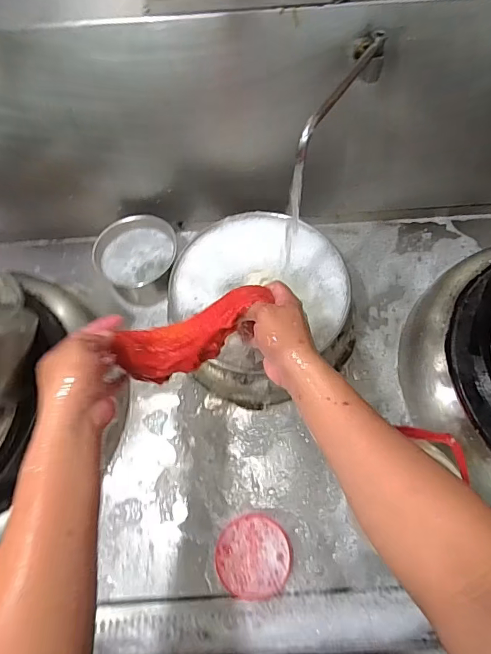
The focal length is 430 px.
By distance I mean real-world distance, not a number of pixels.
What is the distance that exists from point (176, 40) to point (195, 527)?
2.852 feet

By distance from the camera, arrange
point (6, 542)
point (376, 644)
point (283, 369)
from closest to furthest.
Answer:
point (6, 542)
point (283, 369)
point (376, 644)

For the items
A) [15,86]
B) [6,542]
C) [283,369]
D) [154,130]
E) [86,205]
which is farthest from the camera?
[86,205]

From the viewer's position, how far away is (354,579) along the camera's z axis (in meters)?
0.73

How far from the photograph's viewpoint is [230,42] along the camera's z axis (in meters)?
0.76

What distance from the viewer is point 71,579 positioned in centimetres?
37.1

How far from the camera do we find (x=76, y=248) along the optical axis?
1.07m

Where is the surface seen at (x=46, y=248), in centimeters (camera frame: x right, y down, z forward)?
(-50.2, -19.9, 110.7)

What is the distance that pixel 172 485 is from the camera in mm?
818

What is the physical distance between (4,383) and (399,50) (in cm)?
80.8

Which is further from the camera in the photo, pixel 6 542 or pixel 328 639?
pixel 328 639

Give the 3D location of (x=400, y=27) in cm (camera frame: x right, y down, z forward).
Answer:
(23.5, -45.4, 63.8)

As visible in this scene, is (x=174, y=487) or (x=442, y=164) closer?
(x=174, y=487)

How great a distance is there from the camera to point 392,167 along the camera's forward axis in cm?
87.7

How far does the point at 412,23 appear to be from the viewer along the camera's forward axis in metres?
0.64

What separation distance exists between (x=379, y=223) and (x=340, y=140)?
0.28 m

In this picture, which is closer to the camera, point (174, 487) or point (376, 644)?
point (376, 644)

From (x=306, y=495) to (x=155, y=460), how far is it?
29.1 centimetres

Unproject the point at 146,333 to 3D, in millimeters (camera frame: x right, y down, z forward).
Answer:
(-131, 9, 582)

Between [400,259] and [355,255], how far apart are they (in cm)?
10.2

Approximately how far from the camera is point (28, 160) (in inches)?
34.73

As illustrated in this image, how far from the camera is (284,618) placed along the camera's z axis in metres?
0.71

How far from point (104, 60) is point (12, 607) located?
32.50 inches
